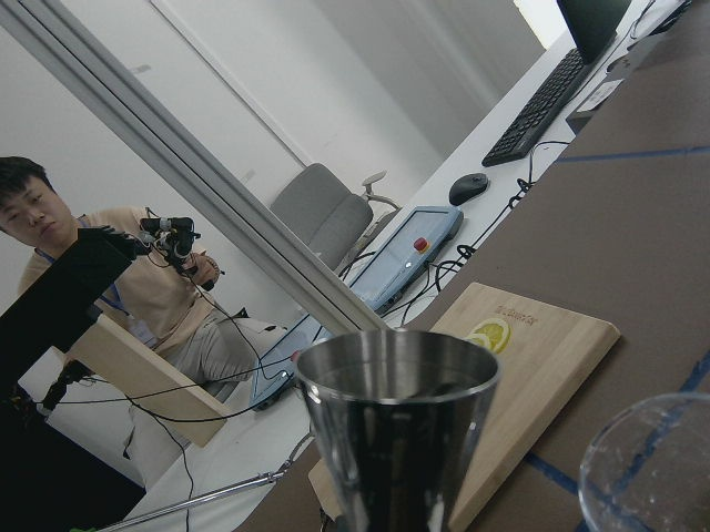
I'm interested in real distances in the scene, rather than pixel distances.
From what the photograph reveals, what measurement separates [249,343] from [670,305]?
4.070 feet

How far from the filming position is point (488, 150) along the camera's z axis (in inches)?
52.37

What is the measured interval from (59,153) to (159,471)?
1512 mm

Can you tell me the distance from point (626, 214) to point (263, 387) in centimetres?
87.2

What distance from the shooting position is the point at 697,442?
0.599 ft

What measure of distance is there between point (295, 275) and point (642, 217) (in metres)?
0.41

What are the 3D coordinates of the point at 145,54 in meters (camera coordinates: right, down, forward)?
(-0.939, -0.960, 2.307)

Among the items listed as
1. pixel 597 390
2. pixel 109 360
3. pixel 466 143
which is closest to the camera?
pixel 597 390

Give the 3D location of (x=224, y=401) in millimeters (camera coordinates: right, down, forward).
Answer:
(-354, 360, 1397)

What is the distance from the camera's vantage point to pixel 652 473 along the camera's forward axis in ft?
0.60

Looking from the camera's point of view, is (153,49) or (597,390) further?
(153,49)

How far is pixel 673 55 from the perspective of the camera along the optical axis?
0.77 metres

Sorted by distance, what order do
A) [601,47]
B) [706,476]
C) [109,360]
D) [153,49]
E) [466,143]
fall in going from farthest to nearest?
[153,49], [466,143], [109,360], [601,47], [706,476]

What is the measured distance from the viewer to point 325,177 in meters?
2.54

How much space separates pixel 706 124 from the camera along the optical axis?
599 millimetres

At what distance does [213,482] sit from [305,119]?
192.6 centimetres

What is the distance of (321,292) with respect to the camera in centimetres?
67.8

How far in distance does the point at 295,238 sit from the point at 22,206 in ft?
3.87

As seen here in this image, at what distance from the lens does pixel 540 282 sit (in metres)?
0.61

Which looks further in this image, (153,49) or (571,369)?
(153,49)

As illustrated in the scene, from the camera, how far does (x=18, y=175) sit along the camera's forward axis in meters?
1.45

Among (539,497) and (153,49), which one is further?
(153,49)

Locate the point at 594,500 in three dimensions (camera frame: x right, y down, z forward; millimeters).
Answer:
(82, 80, 176)
